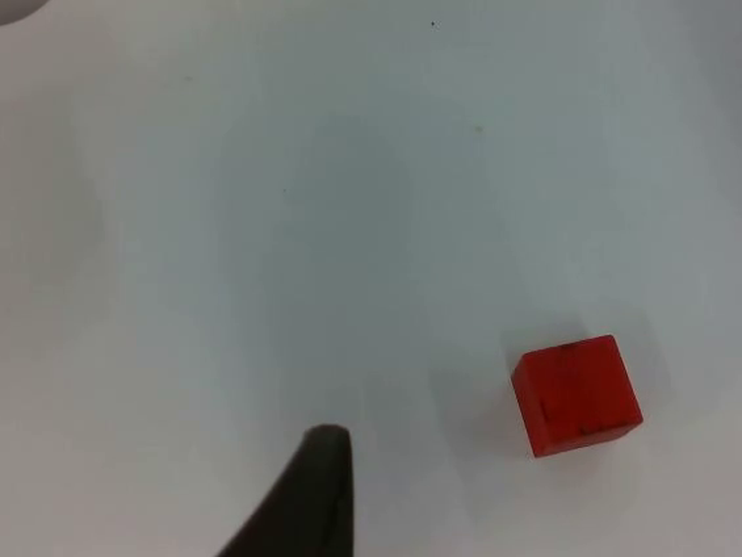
**Question:** Am I right that the red block is wider than 1 inch? Yes or no?
**Answer:** Yes

**Question:** Tell me the distance from the viewpoint to the red block. Round it. Tell me briefly.
**Answer:** About 16 inches from the camera.

